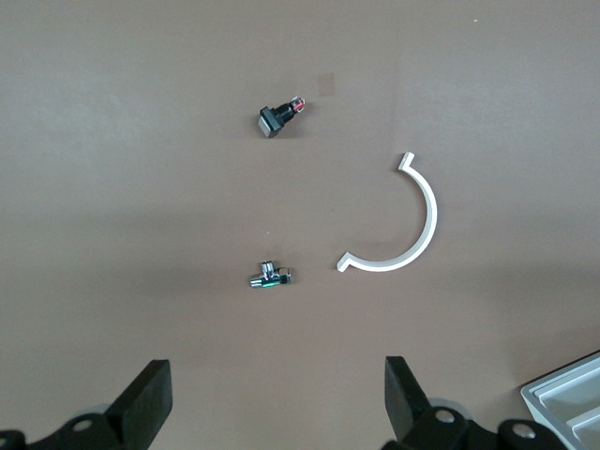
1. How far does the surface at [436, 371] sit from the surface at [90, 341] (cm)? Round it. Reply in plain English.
In the real scene, the surface at [90, 341] and the surface at [436, 371] are separated by 56 cm, point to point.
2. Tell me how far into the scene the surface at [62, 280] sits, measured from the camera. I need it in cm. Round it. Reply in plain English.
The surface at [62, 280] lies at roughly 56 cm from the camera.
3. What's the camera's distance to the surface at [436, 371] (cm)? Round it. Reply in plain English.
Measured from the camera, the surface at [436, 371] is 58 cm away.
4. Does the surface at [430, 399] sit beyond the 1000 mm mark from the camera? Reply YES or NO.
NO
